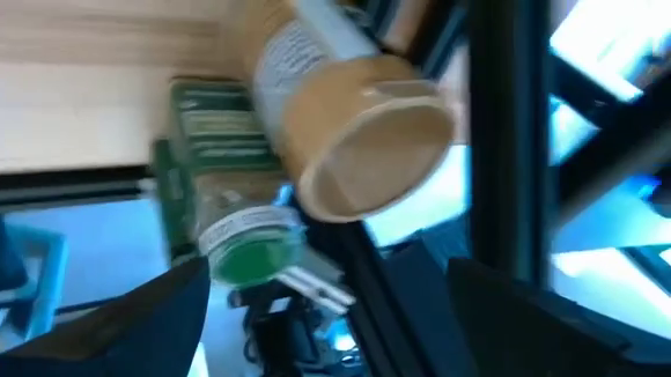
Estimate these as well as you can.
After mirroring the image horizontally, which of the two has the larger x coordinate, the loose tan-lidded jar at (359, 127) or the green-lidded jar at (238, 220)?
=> the green-lidded jar
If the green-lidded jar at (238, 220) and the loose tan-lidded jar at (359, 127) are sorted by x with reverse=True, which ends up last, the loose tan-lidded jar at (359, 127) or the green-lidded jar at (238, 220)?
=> the green-lidded jar
